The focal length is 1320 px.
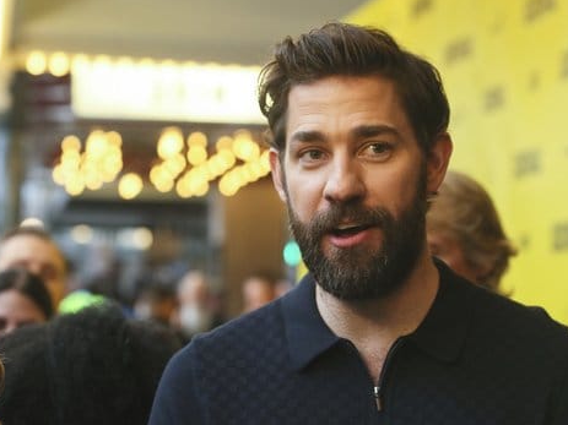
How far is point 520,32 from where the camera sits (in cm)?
524

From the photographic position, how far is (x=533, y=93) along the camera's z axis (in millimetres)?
5083

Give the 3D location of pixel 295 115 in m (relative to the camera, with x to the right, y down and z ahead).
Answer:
(0.02, -0.19, 2.63)

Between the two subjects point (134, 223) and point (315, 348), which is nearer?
point (315, 348)

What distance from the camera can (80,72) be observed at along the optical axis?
1076 cm

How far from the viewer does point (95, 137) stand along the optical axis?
15.4 m

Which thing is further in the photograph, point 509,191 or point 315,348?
point 509,191

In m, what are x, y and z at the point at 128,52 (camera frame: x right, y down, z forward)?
(-1.20, -1.24, 10.22)

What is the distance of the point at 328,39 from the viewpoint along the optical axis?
2.61 m

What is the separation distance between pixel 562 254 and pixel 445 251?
113 centimetres

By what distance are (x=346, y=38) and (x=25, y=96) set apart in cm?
987

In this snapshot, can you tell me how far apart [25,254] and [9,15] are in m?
3.86

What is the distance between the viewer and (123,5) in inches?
369

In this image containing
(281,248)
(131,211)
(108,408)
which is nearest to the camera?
(108,408)

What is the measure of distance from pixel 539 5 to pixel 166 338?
2.29 metres

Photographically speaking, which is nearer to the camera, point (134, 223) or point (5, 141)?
point (5, 141)

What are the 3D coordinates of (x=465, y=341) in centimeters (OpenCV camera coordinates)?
(35, 25, 255)

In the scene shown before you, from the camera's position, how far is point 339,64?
259 centimetres

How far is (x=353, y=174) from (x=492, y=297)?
0.41 meters

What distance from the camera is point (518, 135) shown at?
5.23 metres

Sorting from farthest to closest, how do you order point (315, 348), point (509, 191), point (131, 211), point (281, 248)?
point (131, 211)
point (281, 248)
point (509, 191)
point (315, 348)

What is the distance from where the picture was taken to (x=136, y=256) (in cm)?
4032

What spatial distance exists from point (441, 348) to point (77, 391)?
1129mm
